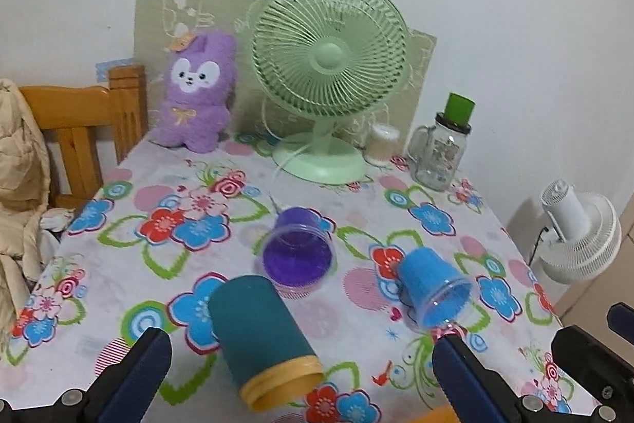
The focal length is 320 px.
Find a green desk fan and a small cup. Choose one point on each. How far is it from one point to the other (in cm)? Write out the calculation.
Green desk fan: at (328, 37), depth ≈ 33.3 cm
Small cup: at (274, 367), depth ≈ 20.6 cm
Offset across the image ≈ 34.3 cm
Depth offset = 33.3 − 20.6 = 12.7 cm
Distance = √(offset across the image² + depth offset²) = √(34.3² + 12.7²) = 36.6 cm
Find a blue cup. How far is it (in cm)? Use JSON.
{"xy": [437, 288], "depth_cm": 28.1}
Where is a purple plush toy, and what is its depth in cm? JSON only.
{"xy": [200, 77], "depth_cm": 47.1}
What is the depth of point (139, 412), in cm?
7.7
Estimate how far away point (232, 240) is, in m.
0.381
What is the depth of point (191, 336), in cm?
27.3
